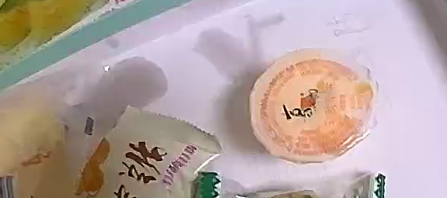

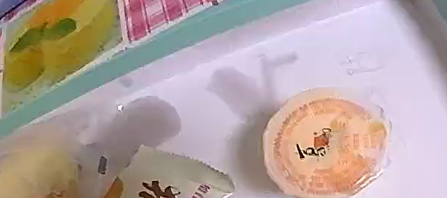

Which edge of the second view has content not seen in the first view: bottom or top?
top
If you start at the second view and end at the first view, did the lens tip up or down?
down
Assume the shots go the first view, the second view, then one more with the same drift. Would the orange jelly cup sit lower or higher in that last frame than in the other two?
lower
